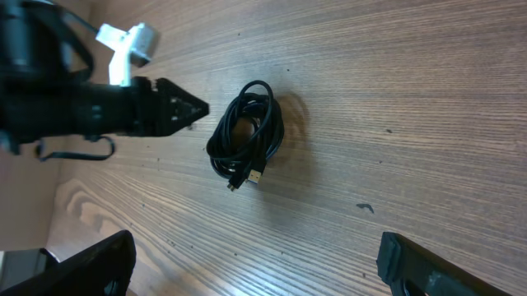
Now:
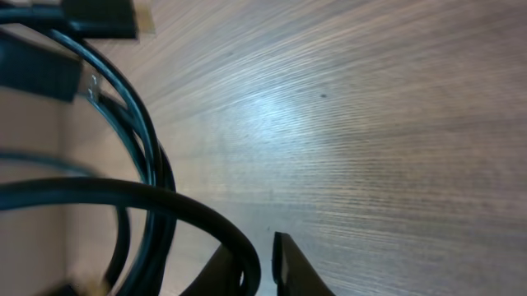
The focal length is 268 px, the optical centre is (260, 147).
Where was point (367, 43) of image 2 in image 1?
[317, 44]
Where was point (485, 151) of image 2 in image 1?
[356, 108]
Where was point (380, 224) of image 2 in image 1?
[300, 145]
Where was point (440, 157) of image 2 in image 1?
[336, 110]
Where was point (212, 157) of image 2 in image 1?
[210, 101]
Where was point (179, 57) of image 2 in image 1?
[201, 29]
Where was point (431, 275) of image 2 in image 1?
[319, 172]
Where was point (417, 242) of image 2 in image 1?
[316, 155]
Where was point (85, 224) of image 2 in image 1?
[86, 149]
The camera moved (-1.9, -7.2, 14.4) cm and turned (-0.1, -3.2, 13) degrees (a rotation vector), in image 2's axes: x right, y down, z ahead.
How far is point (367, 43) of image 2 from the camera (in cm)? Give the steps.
In image 1: (317, 44)
Lens distortion: small
Corrected for the turn = (317, 44) rotated by (0.1, 3.2, -13) degrees = (308, 30)
Shift in x = 308 − 367 = -59 px
Pixels from centre = 308 − 260 = 48 px
Depth = (focal length × move right − pixels from centre × move ahead) ÷ shift = (268 × (-1.9) − 48 × 14.4) ÷ (-59) = (-509.2 − 691.2) ÷ (-59) = -1200.4 ÷ (-59) = 20.3 cm
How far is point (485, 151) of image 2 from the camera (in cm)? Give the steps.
In image 1: (356, 108)
Lens distortion: small
Corrected for the turn = (356, 108) rotated by (0.1, 3.2, -13) degrees = (362, 84)
Shift in x = 362 − 485 = -123 px
Pixels from centre = 362 − 260 = 102 px
Depth = (focal length × move right − pixels from centre × move ahead) ÷ shift = (268 × (-1.9) − 102 × 14.4) ÷ (-123) = (-509.2 − 1468.8) ÷ (-123) = -1978 ÷ (-123) = 16.1 cm
